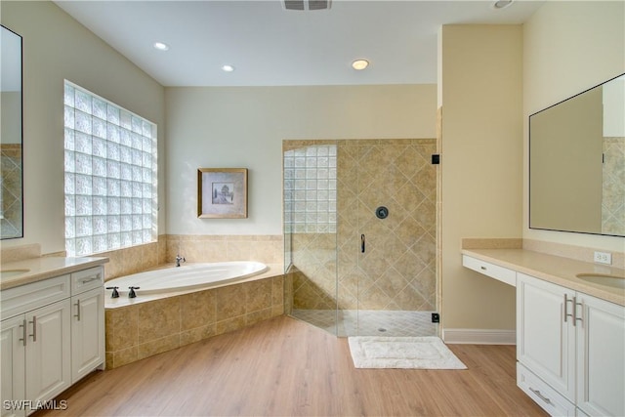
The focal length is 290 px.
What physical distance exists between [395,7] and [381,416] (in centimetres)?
282

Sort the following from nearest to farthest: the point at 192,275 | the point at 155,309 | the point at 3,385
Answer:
the point at 3,385, the point at 155,309, the point at 192,275

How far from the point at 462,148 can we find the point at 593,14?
1120 millimetres

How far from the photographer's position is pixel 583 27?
194 cm

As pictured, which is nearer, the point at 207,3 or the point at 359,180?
the point at 207,3

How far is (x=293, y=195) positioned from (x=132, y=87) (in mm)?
2144

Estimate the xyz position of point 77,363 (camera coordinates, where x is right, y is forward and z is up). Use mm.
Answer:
(-1512, 1852, -1000)

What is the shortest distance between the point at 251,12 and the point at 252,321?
2.78 metres

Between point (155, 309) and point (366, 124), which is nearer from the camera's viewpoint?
point (155, 309)

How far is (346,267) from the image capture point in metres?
3.40

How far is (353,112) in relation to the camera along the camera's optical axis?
3.69 meters

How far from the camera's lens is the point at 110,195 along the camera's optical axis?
296cm

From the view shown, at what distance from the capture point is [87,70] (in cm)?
258

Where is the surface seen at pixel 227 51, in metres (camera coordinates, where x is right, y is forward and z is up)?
(-0.85, 2.86, 1.56)

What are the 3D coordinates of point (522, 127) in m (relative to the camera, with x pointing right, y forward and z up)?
(1.85, 2.53, 0.71)

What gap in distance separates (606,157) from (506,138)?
84 centimetres

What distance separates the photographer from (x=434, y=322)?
272 cm

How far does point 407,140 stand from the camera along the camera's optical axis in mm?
3502

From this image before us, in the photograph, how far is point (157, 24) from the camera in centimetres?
245

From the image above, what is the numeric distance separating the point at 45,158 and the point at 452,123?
10.9 ft

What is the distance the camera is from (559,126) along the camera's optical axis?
2.13m

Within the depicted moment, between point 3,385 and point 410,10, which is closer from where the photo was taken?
point 3,385

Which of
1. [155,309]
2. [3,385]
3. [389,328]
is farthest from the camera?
[389,328]
